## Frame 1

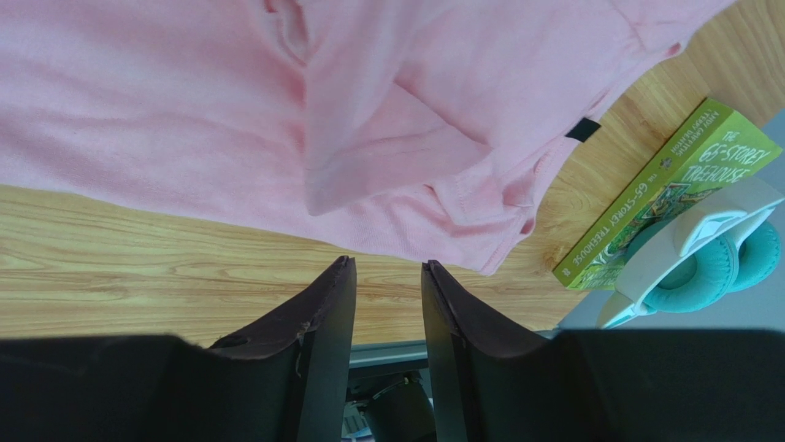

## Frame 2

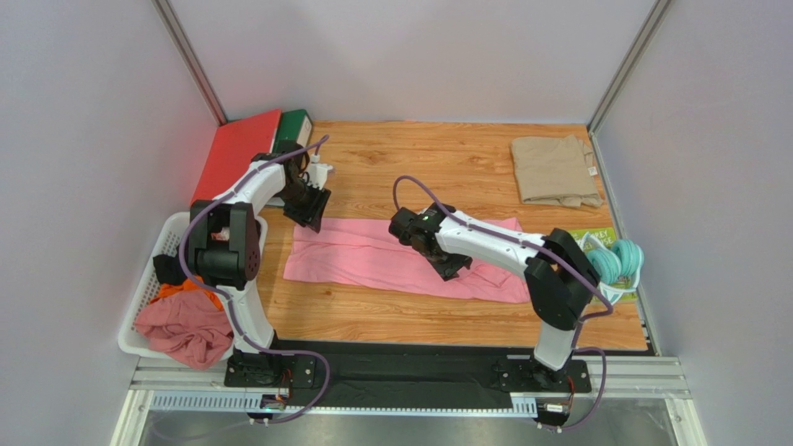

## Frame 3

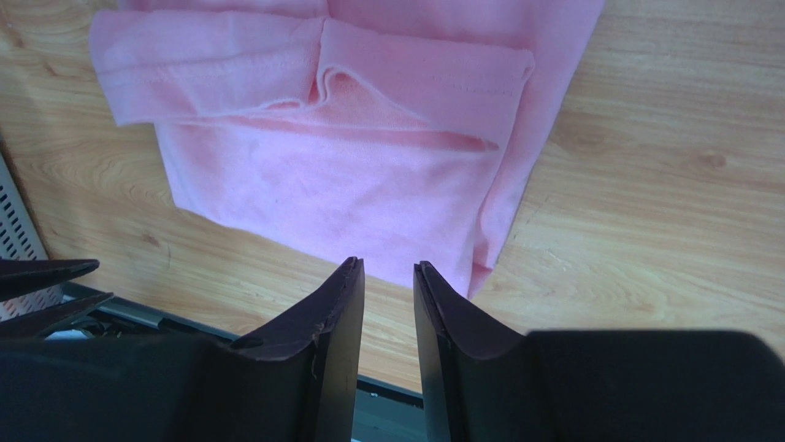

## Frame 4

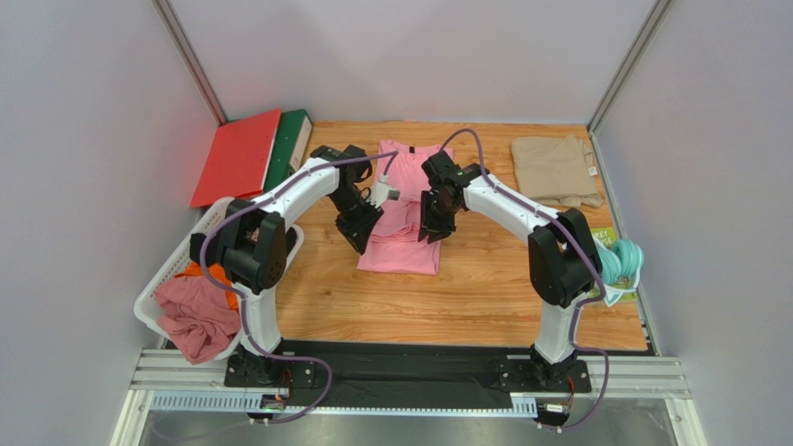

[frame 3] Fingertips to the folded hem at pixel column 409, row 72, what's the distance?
about 0.07m
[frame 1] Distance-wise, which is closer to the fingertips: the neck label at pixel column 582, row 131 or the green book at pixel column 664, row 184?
the neck label
